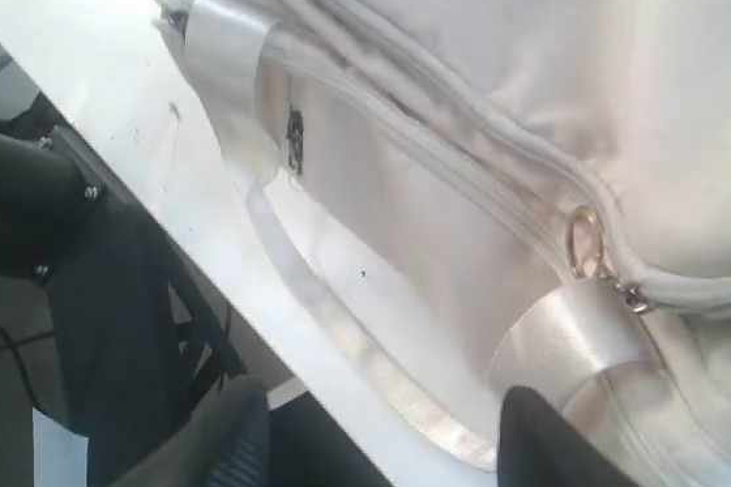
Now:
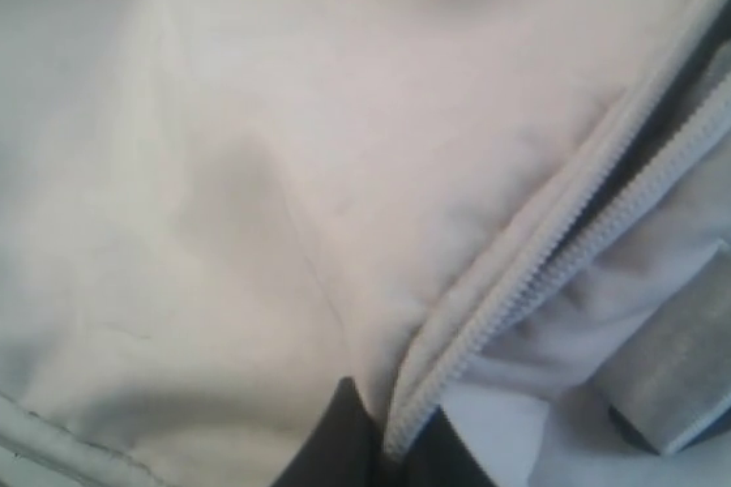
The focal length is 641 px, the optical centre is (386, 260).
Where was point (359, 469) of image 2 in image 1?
on the gripper
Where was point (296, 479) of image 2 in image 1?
on the gripper
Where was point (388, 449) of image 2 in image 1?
on the gripper
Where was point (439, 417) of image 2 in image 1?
on the gripper
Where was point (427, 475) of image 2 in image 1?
on the gripper
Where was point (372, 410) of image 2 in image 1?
on the gripper
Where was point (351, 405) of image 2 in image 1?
on the gripper
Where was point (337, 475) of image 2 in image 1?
on the gripper
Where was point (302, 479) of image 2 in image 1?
on the gripper
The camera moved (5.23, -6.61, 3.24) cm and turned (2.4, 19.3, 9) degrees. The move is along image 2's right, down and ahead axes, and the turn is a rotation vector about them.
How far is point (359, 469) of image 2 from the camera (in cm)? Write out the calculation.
Same point in image 1: it moves with the camera, so can't triangulate
Depth by eye ~ 8.5 cm
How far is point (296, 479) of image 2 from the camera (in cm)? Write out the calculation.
Same point in image 1: it moves with the camera, so can't triangulate
Depth by eye ~ 8.2 cm
